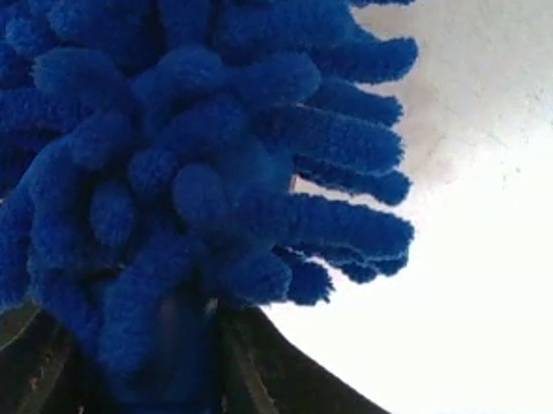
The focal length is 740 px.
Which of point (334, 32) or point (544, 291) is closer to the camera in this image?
point (334, 32)

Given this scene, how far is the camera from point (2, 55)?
11.8cm

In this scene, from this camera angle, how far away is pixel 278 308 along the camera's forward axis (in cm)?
23.9

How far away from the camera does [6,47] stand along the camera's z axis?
0.118 m

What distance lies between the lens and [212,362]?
118 mm

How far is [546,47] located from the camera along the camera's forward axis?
223mm

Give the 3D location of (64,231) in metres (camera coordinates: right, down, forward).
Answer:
(-0.032, 0.004, 0.109)

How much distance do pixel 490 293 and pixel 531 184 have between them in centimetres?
3.4

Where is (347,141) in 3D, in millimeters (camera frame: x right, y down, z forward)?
(11, -11, 122)

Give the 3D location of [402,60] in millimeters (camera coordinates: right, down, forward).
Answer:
(21, -25, 129)

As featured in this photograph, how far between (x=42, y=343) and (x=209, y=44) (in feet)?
0.174

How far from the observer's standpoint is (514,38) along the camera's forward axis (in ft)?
0.732

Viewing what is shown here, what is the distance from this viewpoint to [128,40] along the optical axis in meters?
0.114

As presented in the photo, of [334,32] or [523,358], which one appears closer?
[334,32]

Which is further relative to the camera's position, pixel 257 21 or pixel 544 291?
pixel 544 291

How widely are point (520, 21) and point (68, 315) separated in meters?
0.166

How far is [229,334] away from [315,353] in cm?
13.0

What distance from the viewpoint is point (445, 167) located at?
0.229 metres

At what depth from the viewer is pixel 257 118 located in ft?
0.389

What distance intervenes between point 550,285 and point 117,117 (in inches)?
6.38
